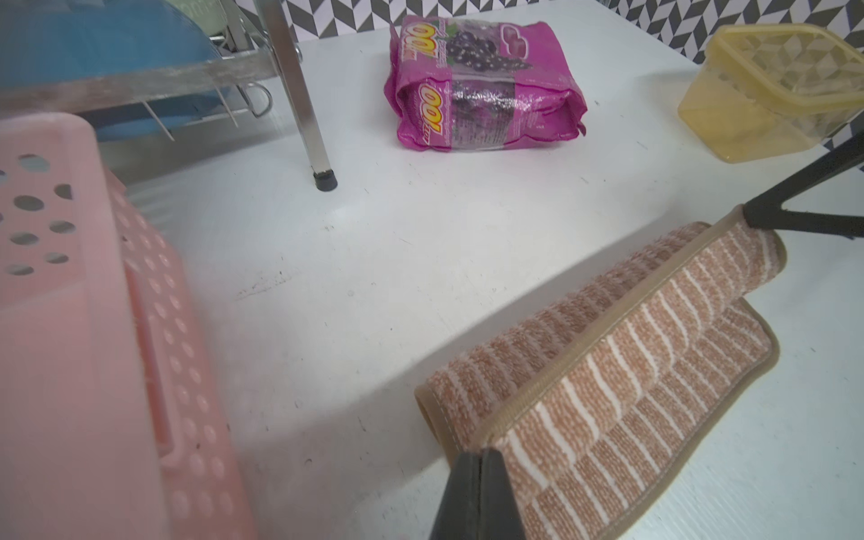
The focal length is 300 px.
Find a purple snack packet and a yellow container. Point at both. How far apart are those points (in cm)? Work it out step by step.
Purple snack packet: pixel (481, 88), depth ≈ 24.6 cm
Yellow container: pixel (775, 92), depth ≈ 27.4 cm
Offset across the image ≈ 27.1 cm
Depth offset = 27.4 - 24.6 = 2.8 cm
Straight-line distance = sqrt(offset across the image^2 + depth offset^2) = sqrt(27.1^2 + 2.8^2) = 27.2 cm
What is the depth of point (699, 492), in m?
0.17
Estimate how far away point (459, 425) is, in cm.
14.0
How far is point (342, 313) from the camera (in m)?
0.20
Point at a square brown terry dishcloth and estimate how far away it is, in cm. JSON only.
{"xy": [598, 390], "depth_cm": 13.8}
